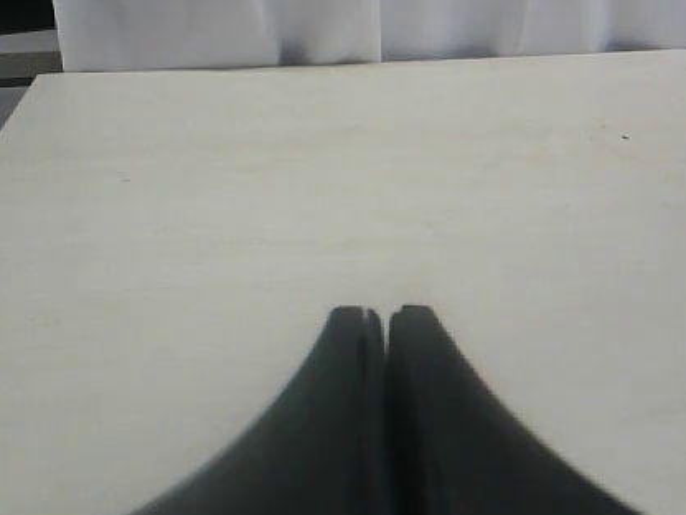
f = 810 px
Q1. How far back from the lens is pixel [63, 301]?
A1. 0.446 m

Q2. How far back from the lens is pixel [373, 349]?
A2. 0.101 m

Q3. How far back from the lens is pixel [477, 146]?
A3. 0.562 m

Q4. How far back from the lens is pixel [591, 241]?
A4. 0.467 m

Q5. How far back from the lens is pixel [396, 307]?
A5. 0.428 m

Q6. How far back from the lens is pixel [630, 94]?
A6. 0.618 m

